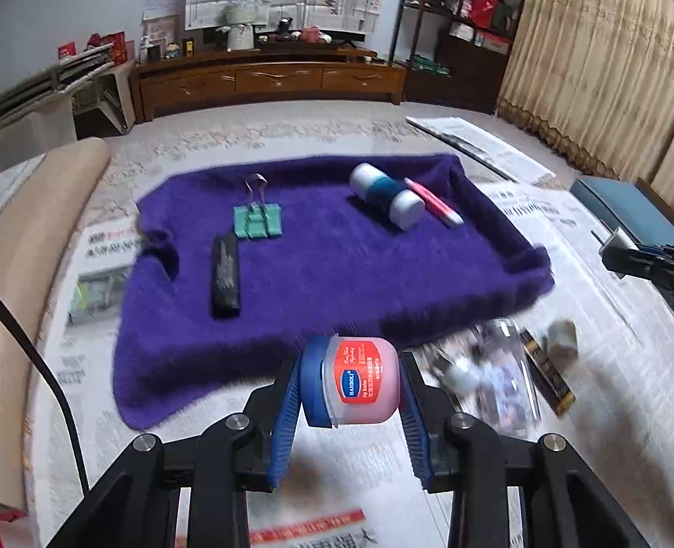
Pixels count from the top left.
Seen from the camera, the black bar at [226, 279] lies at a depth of 23 centimetres.
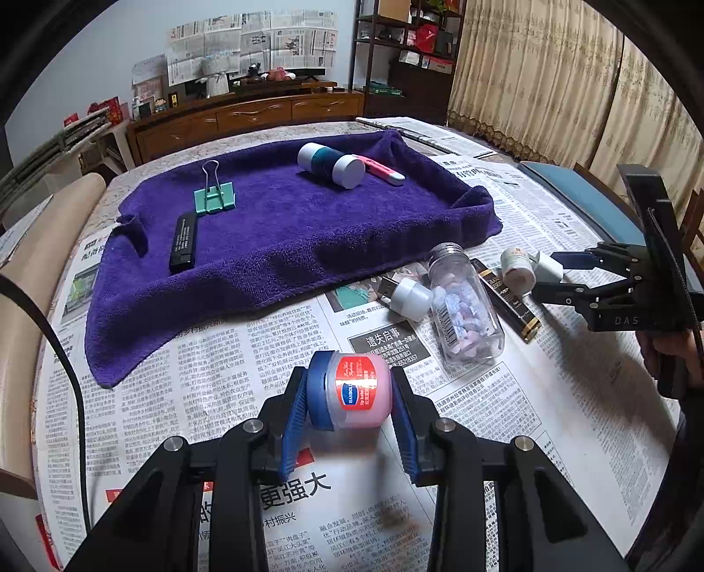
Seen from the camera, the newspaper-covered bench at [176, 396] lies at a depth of 13 centimetres.
